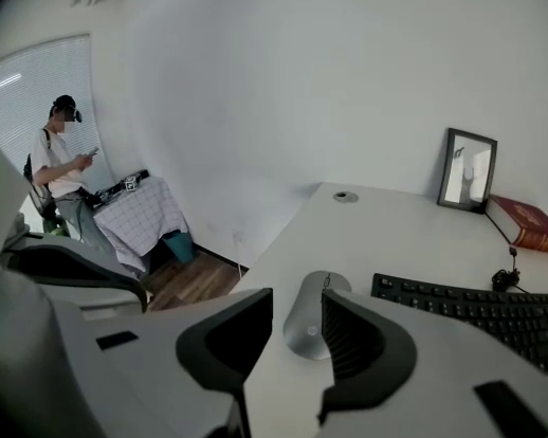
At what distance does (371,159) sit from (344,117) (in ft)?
0.449

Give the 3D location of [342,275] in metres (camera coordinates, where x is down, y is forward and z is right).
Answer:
(0.079, 0.199, 0.092)

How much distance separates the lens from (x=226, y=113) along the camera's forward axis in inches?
21.34

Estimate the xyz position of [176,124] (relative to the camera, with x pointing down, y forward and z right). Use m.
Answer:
(-0.508, 0.744, -0.552)

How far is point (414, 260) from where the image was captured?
0.611 feet

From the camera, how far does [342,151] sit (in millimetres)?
406

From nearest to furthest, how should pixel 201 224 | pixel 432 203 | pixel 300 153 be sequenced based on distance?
pixel 432 203 → pixel 300 153 → pixel 201 224

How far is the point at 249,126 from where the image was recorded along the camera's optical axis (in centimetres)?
52.4

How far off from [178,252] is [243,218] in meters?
0.855

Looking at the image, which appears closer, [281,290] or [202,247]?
[281,290]

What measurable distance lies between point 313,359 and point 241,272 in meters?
1.120

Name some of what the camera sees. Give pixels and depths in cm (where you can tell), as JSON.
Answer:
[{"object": "checked cloth", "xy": [137, 215]}, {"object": "mouse", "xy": [312, 322], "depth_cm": 14.1}, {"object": "person", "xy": [62, 175]}, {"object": "keyboard", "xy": [487, 310]}]

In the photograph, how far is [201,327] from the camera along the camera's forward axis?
61 millimetres

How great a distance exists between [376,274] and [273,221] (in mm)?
560

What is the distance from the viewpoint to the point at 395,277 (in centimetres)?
15.5

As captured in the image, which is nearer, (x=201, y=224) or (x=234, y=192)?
(x=234, y=192)

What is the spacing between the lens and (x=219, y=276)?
1170mm

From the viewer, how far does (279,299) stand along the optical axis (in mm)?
189
